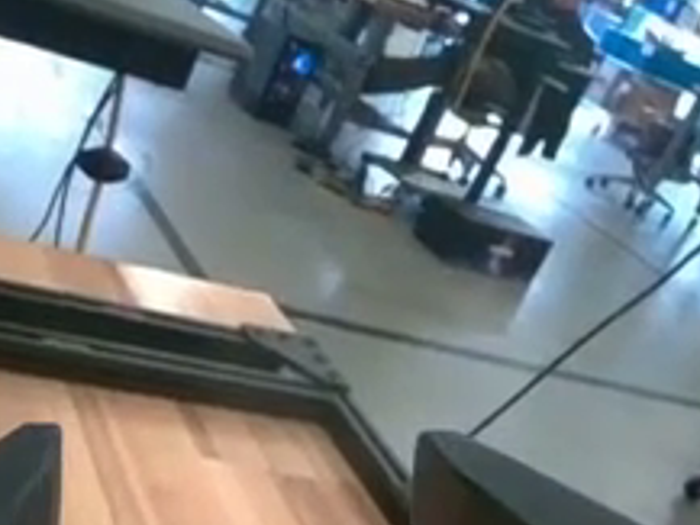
In this image, the depth of the point at <311, 239> is roughly 3.89 m.
Seen from the camera, the point at <414, 349> lies further off than the point at <101, 117> by about 2.17 m.
Seen from the camera, the point at <130, 252> lies at a depth of 3.05 m.
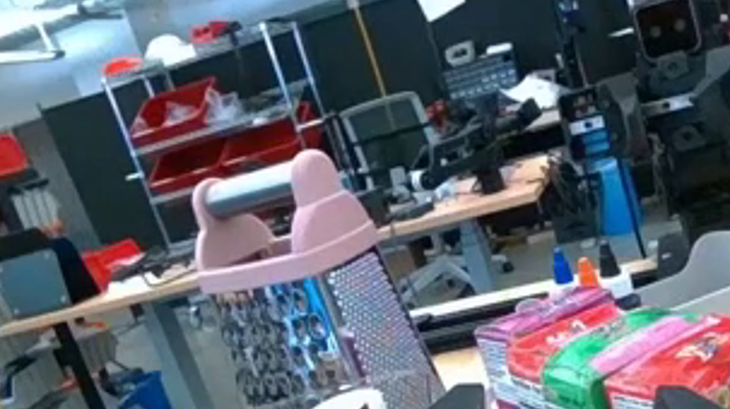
In this image, the depth of the point at <584, 275> is roughly 0.52 m.
Seen from the camera, the point at <492, 58> lies further off than the point at <695, 102> by about 3.72 m.
Seen from the camera, the point at <54, 345> lies at a depth of 3.06 m.
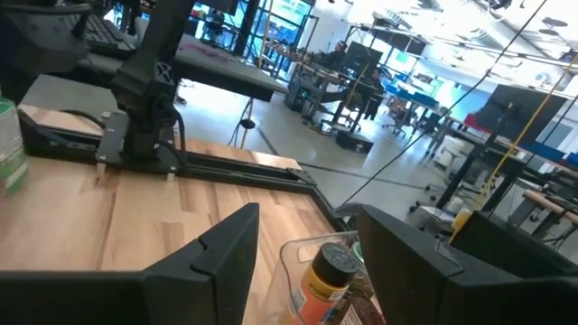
In this image, the depth of the point at <276, 139> is roughly 3.55 m.
Seen from the camera, the point at <528, 133> lies further off than the point at <298, 195> by about 1.60 m.
Seen from the camera, the point at <244, 153> lies at a depth of 0.73 m.
